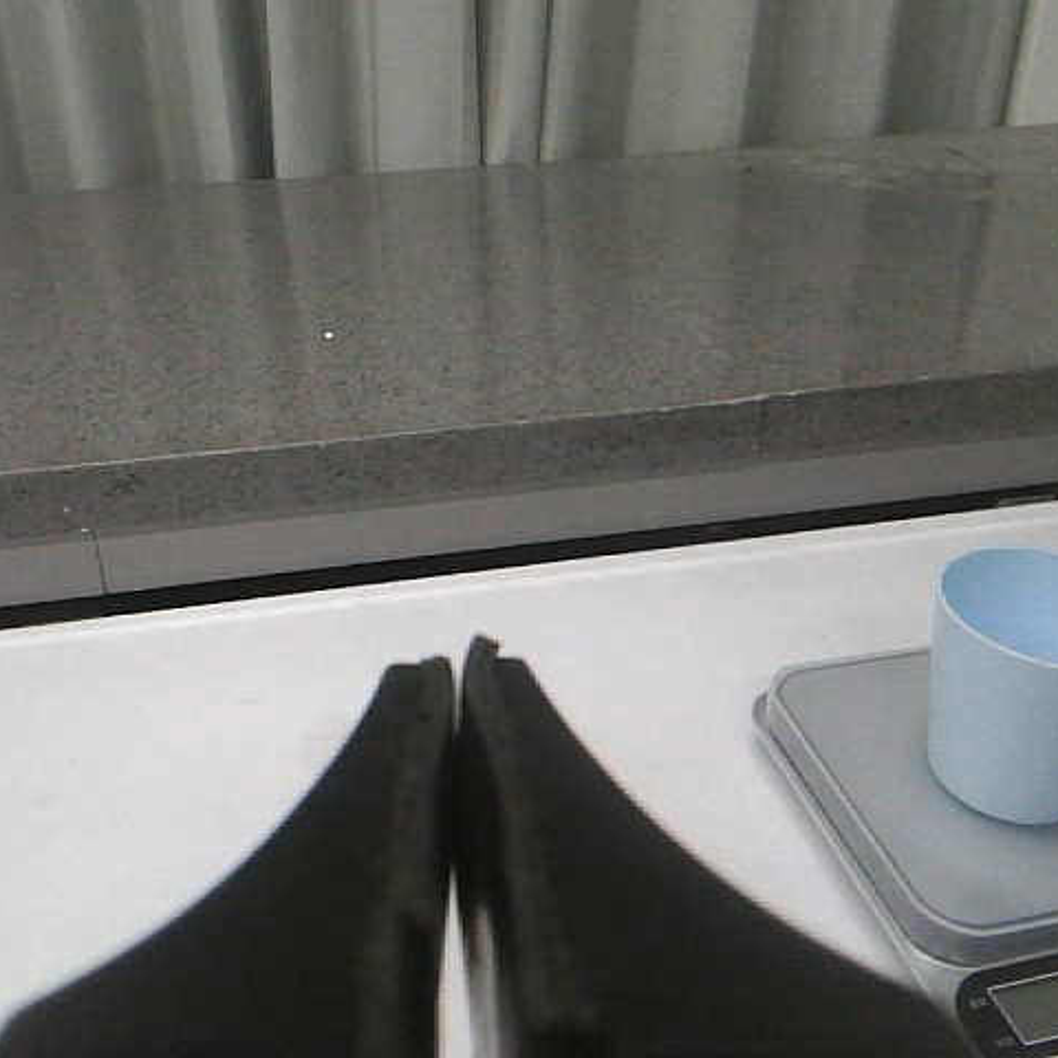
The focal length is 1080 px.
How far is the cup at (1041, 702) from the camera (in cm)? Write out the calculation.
Real size: about 10.2 cm
Endpoints: (1037, 826), (1047, 550)
Apparent size = sqrt((1047 - 1037)^2 + (826 - 550)^2) = 276 px
Distance = focal length * real size / apparent size = 1080 * 10.2 / 276 = 39.9 cm
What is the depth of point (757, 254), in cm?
83.5
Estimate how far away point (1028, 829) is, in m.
0.404
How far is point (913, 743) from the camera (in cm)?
44.4
